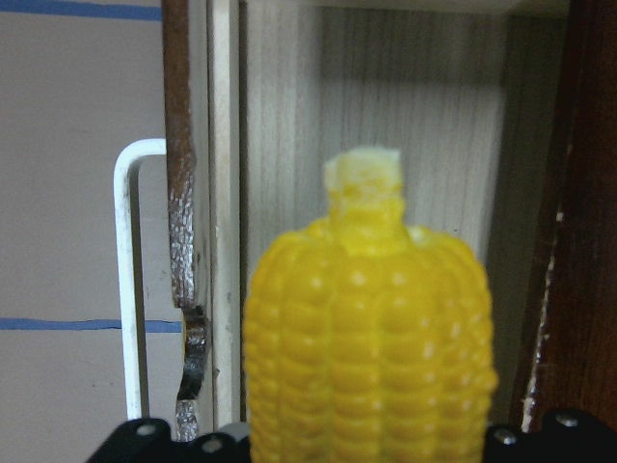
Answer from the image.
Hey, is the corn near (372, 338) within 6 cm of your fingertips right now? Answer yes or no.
No.
